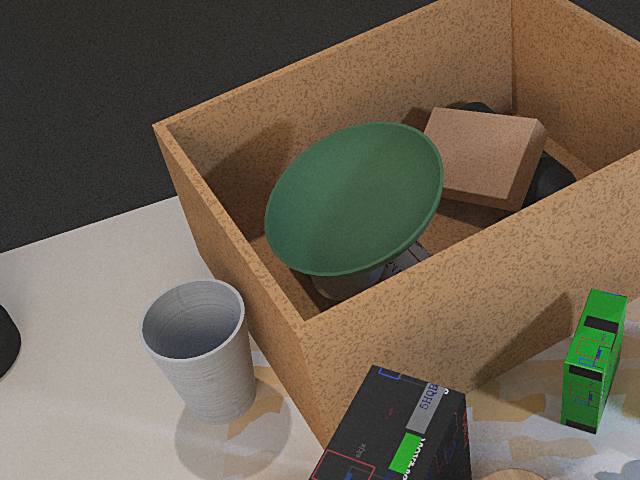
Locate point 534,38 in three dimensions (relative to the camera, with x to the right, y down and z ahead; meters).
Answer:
(0.219, -0.206, 0.892)

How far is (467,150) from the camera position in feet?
2.767

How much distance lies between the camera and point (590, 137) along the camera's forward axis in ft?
2.888

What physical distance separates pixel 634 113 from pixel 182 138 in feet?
1.362

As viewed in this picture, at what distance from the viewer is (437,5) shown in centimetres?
86.1

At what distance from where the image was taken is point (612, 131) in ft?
2.764

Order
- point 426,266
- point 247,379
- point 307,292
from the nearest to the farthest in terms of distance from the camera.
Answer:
point 426,266 → point 247,379 → point 307,292

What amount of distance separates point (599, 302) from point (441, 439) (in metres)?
0.223

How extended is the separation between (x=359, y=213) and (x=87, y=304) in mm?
320

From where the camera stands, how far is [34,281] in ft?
3.035

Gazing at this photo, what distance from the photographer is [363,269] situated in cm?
66.1

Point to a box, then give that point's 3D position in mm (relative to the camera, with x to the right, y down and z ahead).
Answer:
(593,360), at (201, 89, 643)

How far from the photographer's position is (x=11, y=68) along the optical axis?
112.37 inches

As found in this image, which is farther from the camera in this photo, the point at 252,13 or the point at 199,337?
the point at 252,13

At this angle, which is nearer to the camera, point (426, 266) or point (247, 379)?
point (426, 266)

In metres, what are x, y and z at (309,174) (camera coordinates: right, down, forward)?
(-0.009, -0.057, 0.768)

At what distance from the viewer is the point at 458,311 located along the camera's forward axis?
0.663 metres

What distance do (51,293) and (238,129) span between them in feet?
0.880
